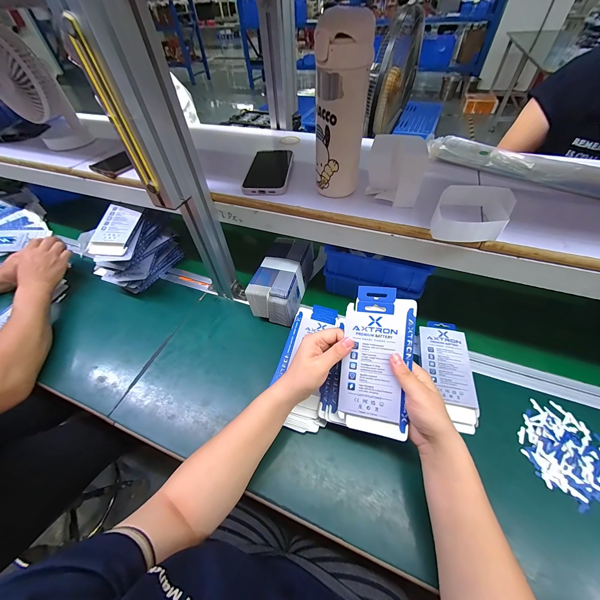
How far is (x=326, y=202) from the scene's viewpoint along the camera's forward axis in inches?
15.94

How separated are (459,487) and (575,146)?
90.0cm

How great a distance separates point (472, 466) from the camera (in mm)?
288

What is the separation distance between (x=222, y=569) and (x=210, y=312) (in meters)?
0.41

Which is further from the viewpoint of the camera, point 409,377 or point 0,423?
point 0,423

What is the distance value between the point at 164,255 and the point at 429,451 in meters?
0.65

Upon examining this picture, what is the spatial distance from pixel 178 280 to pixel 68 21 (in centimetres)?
45.4

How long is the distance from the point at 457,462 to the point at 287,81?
73.2 cm

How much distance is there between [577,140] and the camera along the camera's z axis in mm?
665

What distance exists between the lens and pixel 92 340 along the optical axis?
0.56 meters

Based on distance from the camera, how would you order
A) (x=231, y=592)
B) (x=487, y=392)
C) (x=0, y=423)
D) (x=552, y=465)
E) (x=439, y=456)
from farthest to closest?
(x=0, y=423)
(x=487, y=392)
(x=552, y=465)
(x=439, y=456)
(x=231, y=592)

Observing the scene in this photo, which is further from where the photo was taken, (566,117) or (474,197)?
(566,117)

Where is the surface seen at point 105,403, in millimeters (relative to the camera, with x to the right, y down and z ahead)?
(-341, 181, 451)

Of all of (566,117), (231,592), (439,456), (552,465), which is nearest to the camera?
(231,592)

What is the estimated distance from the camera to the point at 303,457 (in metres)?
0.39

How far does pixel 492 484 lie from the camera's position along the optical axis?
36.3cm

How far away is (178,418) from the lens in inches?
16.97

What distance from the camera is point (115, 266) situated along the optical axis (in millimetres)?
546

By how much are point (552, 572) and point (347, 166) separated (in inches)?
22.16

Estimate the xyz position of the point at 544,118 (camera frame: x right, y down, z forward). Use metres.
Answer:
(0.653, -0.486, 0.688)

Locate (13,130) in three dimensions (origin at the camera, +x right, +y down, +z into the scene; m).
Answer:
(-0.728, -0.430, 0.654)

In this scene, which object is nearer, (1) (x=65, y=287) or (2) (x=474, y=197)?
(2) (x=474, y=197)

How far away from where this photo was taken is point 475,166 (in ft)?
1.45
